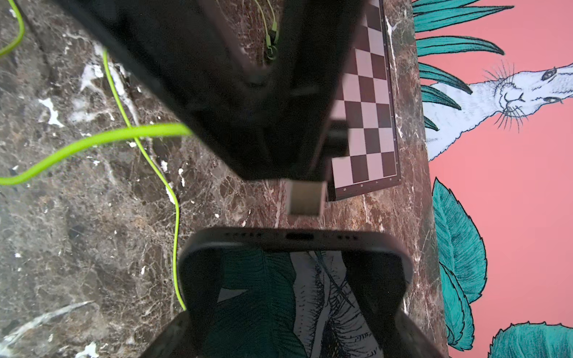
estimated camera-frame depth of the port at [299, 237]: 6 centimeters.
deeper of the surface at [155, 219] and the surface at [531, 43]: The surface at [531, 43].
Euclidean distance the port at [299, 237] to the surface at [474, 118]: 52 centimeters.
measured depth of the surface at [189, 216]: 22 centimeters.
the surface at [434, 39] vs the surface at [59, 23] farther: The surface at [434, 39].
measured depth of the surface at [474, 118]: 44 centimeters.
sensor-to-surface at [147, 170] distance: 20 centimeters.
